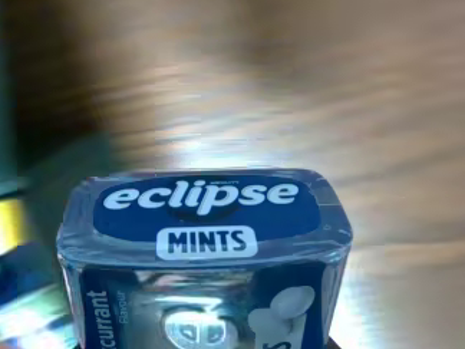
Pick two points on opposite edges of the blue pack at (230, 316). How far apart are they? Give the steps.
Real size ≈ 3.7 cm
Endpoints: (75, 316), (330, 316)
Size in pixels = 330 - 75 = 255 px
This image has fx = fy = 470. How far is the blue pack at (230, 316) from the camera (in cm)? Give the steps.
Depth = focal length · real size / size in pixels = 470 · 3.7 / 255 = 6.8 cm
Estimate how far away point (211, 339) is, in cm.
6.7
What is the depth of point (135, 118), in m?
0.194
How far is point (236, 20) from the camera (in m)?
0.174
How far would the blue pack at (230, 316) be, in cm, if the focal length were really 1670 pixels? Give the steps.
Depth = focal length · real size / size in pixels = 1670 · 3.7 / 255 = 24.2 cm
